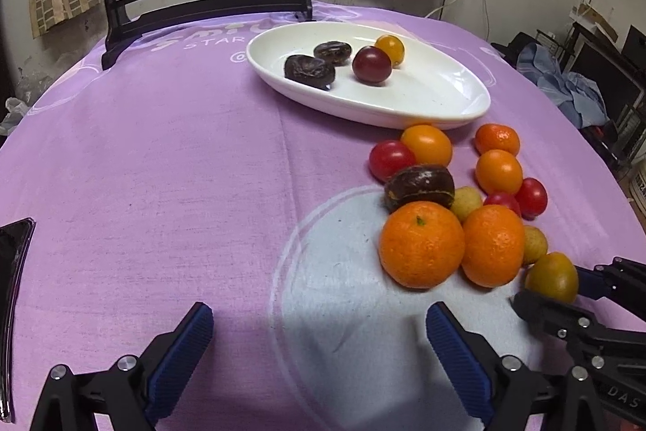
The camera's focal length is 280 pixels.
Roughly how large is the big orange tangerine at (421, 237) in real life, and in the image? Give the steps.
Real size ≈ 4.1 cm
Edge pixels: (418, 288), (424, 201)
Apparent size = √((424 − 418)² + (288 − 201)²) = 87 px
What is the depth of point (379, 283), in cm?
13.8
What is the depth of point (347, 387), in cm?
10.7
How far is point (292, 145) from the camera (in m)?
0.187
